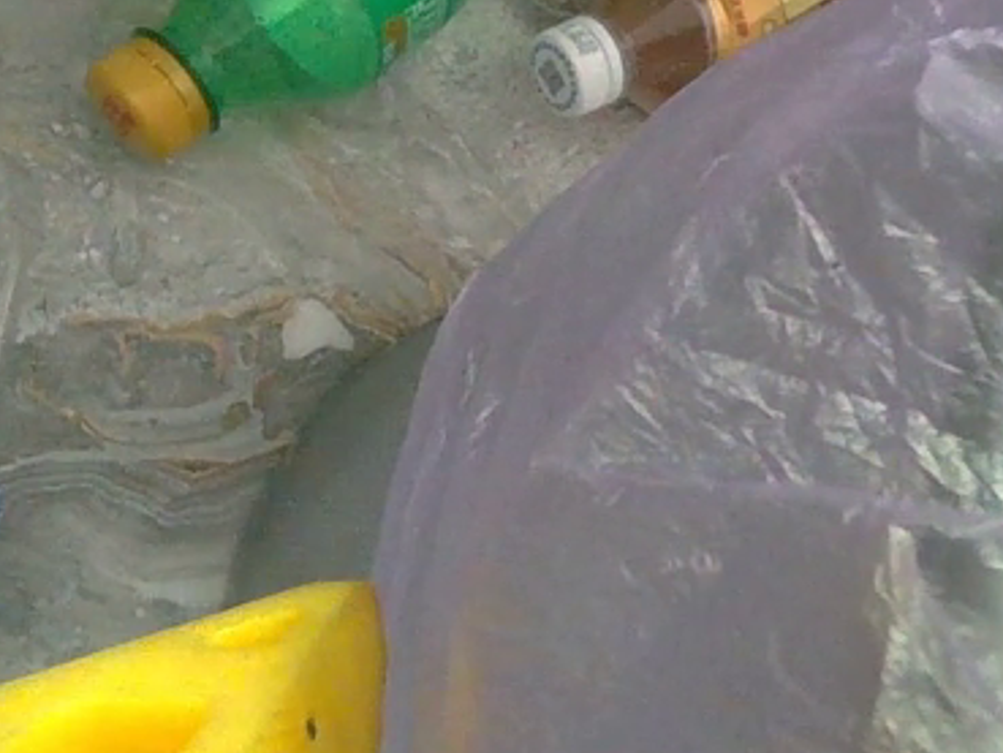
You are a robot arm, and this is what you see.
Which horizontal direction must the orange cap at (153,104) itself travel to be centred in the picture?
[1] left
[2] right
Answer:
[2]
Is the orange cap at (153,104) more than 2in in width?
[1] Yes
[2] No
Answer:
[2]
